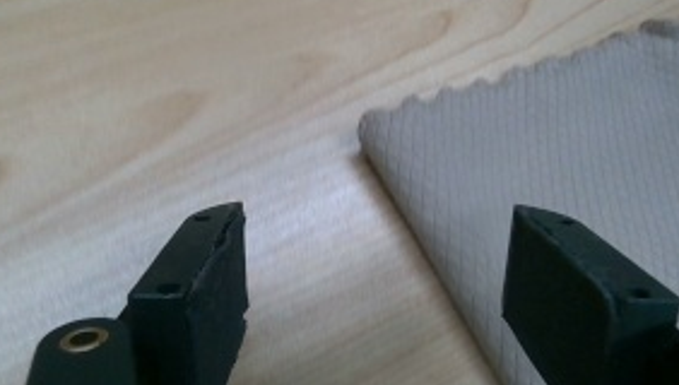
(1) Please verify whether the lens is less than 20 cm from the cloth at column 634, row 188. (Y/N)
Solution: Y
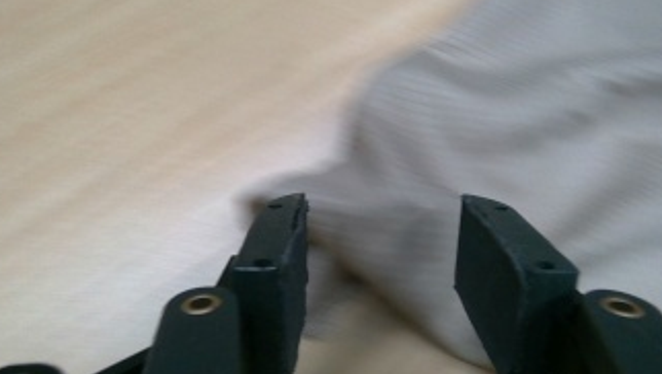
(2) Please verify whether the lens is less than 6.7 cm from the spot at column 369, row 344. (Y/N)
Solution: N
